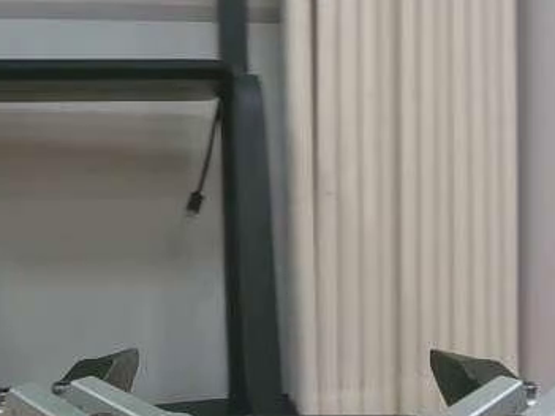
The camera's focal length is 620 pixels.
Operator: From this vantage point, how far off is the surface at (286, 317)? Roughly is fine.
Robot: 94 centimeters
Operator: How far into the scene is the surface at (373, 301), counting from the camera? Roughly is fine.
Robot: 94 centimeters
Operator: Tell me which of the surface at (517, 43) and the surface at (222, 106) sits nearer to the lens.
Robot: the surface at (222, 106)
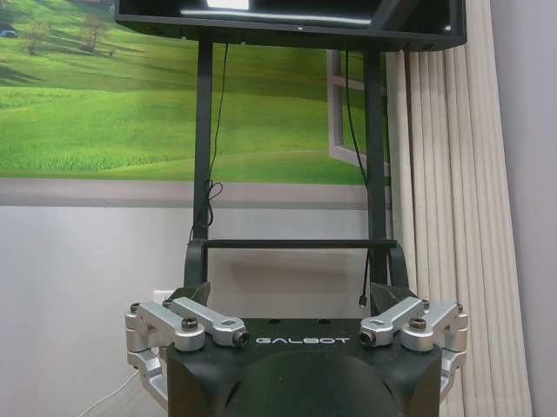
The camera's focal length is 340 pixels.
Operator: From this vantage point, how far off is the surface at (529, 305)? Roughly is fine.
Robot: 103 centimeters
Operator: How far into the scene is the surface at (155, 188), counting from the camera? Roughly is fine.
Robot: 107 centimeters
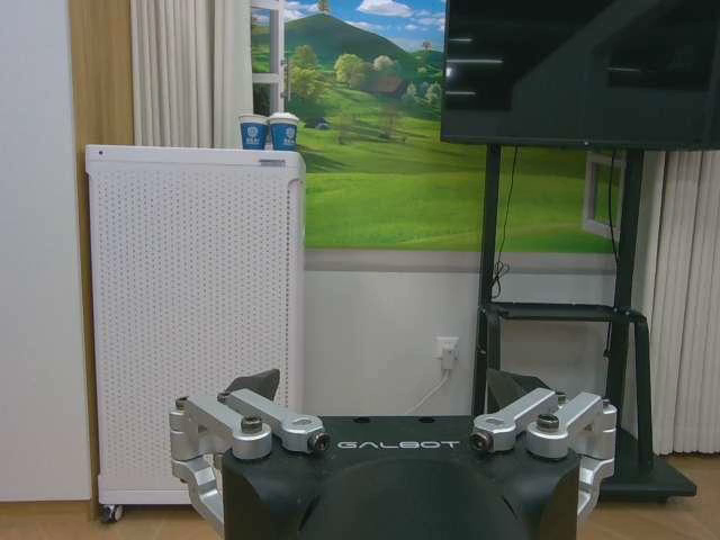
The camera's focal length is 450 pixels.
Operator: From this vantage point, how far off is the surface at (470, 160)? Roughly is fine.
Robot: 168 centimeters
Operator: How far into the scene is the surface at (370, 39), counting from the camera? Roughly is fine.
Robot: 161 centimeters
